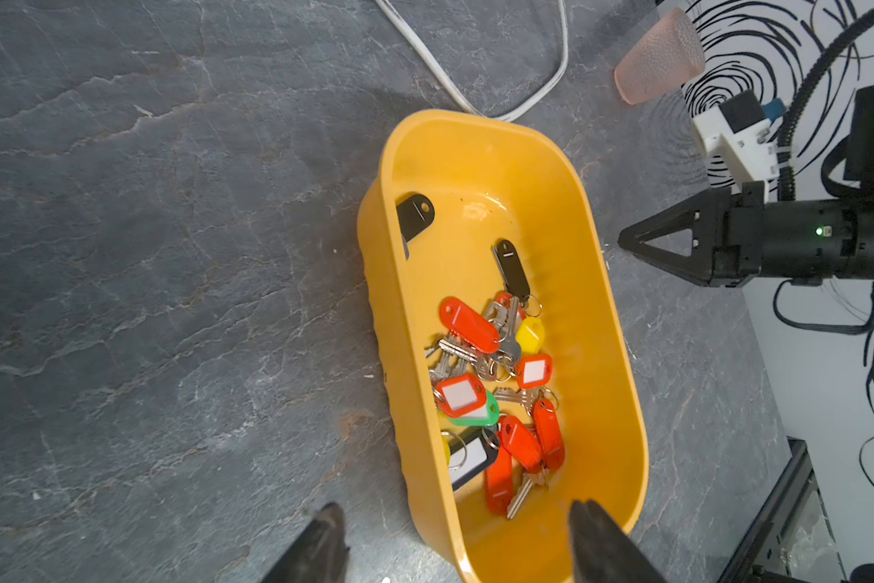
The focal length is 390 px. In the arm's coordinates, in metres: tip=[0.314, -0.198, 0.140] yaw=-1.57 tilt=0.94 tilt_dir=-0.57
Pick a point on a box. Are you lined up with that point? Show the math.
Box: pixel (588, 330)
Going straight down, the gripper lands at: (300, 465)
Offset right in the picture ≈ 0.182 m
Offset up in the picture ≈ 0.078 m
Picture right, in the arm's axes = (cos(yaw), sin(yaw)) = (cos(-1.57), sin(-1.57)) = (0.001, -1.000)
Picture up, in the arm's axes = (-sin(yaw), cos(yaw)) = (1.000, 0.001)
Move = offset right * picture right + offset up * picture up = 0.182 * (0.001, -1.000) + 0.078 * (1.000, 0.001) = (0.078, -0.182) m
Target = tip + move = (0.314, -0.198) + (0.078, -0.182) = (0.392, -0.380) m
Distance to move = sqrt(0.078^2 + (-0.182)^2) = 0.198 m
Lined up (within 0.02 m)? 0.198 >= 0.02, so no
